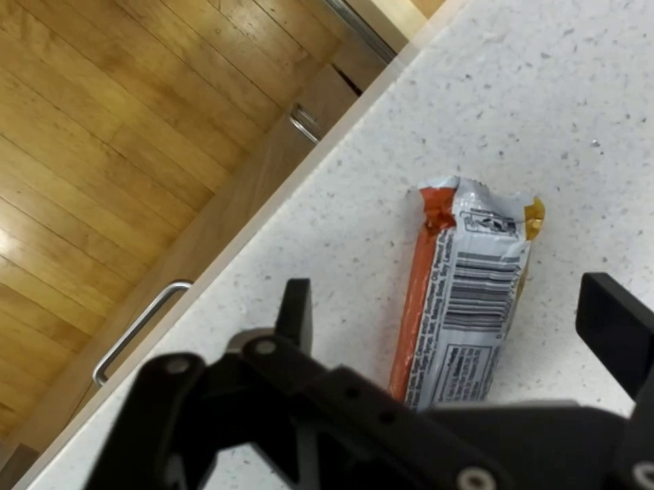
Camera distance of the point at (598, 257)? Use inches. 8.1 in
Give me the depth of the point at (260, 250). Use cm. 19.8 cm
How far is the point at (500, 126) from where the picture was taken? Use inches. 7.2 in
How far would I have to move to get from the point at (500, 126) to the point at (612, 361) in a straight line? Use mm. 91 mm
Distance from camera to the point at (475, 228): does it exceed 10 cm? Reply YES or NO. YES
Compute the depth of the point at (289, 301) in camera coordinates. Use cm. 14.2 cm
